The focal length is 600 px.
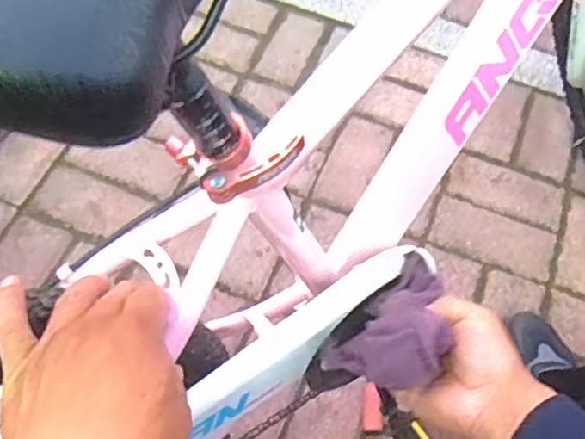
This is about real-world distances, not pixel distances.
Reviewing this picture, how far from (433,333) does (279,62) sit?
76.0cm

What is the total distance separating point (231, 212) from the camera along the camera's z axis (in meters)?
0.41

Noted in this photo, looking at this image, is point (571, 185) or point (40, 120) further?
point (571, 185)

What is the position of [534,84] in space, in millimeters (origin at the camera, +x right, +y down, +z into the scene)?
(455, -253, 1127)

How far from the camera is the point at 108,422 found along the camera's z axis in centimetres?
27.1

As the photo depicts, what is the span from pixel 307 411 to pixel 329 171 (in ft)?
1.29

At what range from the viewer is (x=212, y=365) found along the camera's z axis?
48.8cm

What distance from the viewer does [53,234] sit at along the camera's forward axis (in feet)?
2.97

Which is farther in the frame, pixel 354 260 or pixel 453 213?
pixel 453 213

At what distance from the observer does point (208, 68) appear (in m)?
1.07

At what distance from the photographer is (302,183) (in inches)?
38.67

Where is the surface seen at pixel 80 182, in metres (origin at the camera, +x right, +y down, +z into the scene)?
(-0.335, -0.059, 0.947)

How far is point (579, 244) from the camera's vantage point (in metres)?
0.97

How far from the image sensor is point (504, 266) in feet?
3.07

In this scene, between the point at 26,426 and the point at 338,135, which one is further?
the point at 338,135

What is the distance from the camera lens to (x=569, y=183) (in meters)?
1.03

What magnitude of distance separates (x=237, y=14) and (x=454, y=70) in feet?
2.43

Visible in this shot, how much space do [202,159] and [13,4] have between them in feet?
0.56

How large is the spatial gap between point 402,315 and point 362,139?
2.011ft

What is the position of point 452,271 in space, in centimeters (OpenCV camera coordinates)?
(24.5, 8.0, 92.1)

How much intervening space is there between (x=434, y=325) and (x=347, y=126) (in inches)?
24.79

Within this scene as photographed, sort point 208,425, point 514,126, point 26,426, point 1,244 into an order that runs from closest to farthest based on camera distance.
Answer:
point 26,426
point 208,425
point 1,244
point 514,126

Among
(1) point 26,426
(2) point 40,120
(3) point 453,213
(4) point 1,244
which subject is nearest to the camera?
(2) point 40,120
